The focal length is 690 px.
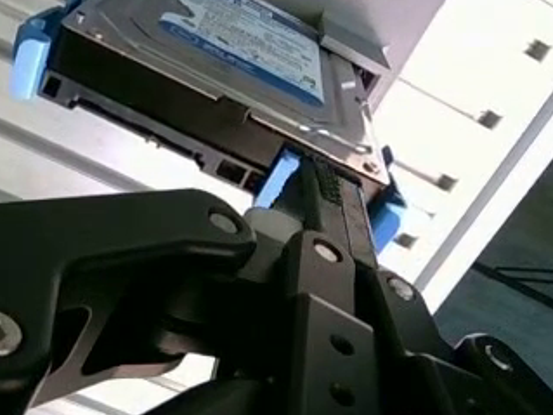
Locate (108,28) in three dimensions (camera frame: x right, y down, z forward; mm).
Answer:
(-46, -48, 189)

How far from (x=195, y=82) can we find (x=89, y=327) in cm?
10.4

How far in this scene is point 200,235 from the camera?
10.8 cm

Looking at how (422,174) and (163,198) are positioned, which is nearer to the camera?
(163,198)

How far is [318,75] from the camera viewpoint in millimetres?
254

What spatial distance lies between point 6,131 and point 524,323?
125.3 cm

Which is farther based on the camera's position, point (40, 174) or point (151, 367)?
point (40, 174)

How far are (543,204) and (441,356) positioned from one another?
1.257 metres

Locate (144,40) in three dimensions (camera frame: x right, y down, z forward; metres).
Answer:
(-0.037, -0.046, 0.194)

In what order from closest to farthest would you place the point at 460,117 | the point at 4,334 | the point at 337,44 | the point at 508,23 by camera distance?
1. the point at 4,334
2. the point at 337,44
3. the point at 508,23
4. the point at 460,117

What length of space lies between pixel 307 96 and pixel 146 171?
0.543ft

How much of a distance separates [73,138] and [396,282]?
0.273 metres

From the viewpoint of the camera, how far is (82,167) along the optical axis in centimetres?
36.9

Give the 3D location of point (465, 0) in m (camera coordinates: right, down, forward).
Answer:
(0.088, -0.096, 0.327)

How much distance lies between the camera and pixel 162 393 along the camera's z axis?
0.437 metres

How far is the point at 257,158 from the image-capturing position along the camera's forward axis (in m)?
0.197

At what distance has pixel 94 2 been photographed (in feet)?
0.663

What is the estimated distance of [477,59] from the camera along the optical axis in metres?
0.340

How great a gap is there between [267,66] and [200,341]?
140mm

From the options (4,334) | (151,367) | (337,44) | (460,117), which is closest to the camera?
(4,334)

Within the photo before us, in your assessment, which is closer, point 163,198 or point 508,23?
point 163,198

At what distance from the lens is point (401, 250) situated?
38.9cm

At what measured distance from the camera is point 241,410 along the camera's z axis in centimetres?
8.3
